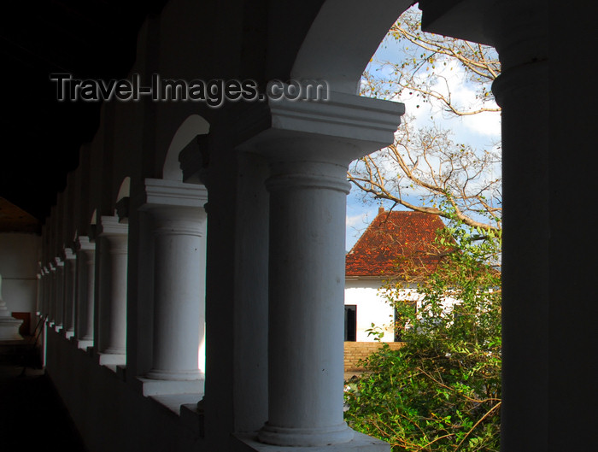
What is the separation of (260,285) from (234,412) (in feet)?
1.95

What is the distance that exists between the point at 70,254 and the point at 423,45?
746cm

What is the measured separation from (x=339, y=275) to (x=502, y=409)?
4.59 feet

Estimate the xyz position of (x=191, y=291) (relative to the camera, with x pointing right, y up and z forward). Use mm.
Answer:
(-815, -500, 5363)

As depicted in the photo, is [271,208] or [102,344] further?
[102,344]

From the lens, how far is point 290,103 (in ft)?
9.39

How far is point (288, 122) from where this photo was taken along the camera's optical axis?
288 cm

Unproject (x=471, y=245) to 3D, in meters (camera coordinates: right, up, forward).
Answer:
(1.87, -0.21, 7.64)

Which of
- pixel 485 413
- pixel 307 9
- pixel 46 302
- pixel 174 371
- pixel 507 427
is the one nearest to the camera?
pixel 507 427

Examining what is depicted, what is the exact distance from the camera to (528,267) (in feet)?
5.57

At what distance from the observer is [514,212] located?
173 cm

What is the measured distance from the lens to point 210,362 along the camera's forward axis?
3670 millimetres

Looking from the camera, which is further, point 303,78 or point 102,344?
point 102,344

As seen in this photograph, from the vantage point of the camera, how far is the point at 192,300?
17.6ft

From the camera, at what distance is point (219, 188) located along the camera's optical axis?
3652mm

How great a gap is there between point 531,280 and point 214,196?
229cm

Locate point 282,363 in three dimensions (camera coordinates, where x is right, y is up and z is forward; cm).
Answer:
(-7, -59, 300)

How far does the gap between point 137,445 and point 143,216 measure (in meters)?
1.80

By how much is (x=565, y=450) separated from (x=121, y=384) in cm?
547

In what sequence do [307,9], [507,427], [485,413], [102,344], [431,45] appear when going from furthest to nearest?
[431,45], [102,344], [485,413], [307,9], [507,427]

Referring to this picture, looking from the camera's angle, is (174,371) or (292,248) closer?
(292,248)

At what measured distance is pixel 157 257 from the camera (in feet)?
17.6

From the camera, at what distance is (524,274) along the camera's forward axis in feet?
5.59
